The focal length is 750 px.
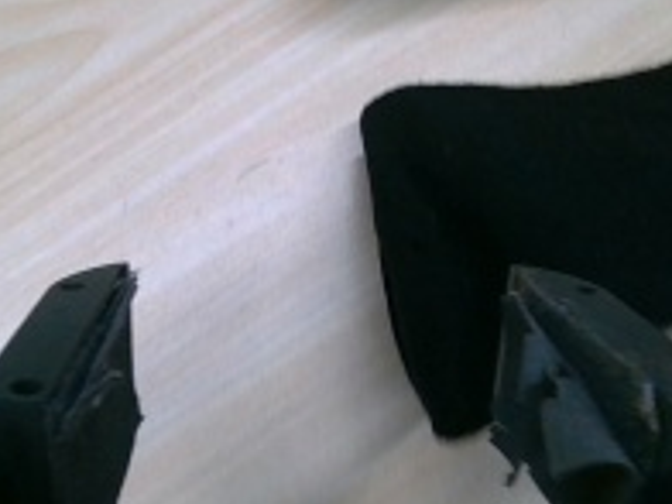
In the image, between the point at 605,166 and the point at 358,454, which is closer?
the point at 358,454

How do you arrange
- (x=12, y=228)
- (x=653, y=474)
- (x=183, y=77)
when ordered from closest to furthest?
(x=653, y=474) → (x=12, y=228) → (x=183, y=77)

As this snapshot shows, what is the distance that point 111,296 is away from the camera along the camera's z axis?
0.093m

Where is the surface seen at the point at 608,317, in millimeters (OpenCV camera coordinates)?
(32, 8, 91)

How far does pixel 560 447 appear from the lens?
0.285ft

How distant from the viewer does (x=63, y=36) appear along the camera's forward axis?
19.5cm

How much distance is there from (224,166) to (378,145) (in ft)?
0.121

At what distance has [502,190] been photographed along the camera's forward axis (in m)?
0.173

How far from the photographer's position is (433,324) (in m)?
0.160

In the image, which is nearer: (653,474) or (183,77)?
(653,474)

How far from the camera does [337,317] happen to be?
164 mm

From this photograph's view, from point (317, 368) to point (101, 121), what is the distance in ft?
0.273

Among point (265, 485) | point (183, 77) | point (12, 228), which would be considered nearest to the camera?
point (265, 485)

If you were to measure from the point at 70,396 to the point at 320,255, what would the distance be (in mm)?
100

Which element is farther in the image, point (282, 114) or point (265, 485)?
point (282, 114)

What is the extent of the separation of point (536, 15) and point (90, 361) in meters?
0.166

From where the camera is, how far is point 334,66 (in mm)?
195

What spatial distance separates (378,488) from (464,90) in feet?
0.326

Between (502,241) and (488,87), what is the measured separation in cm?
4.6

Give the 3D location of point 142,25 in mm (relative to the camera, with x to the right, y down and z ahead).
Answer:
(-52, -61, 198)

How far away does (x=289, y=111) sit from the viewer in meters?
0.187

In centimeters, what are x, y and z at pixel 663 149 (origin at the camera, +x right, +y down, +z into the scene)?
(7.5, -2.4, 18.3)

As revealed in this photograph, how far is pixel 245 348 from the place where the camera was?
15.9 centimetres
